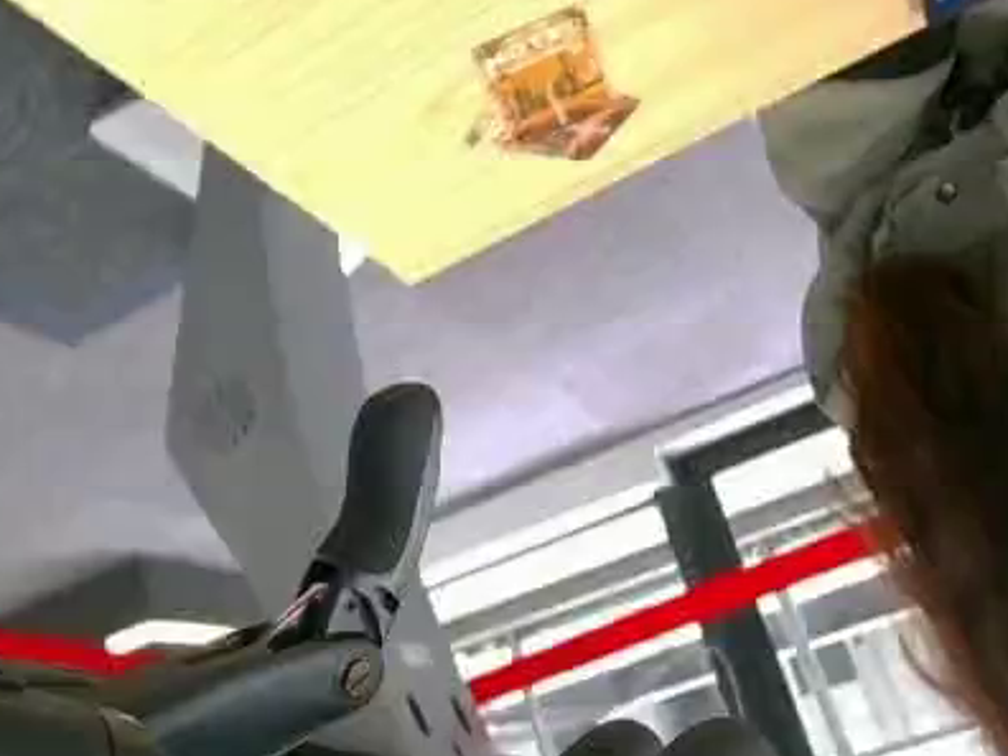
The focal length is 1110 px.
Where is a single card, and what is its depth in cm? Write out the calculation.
Pixel: (548, 80)
Opposite edges: (485, 123), (604, 71)
Size in the image = sqrt((604 - 485)^2 + (123 - 71)^2) = 130 px
Real size: about 6.5 cm
Depth = focal length * real size / size in the image = 1110 * 6.5 / 130 = 55.5 cm
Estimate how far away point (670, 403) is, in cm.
352.1
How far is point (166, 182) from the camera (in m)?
1.74
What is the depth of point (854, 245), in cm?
85.7
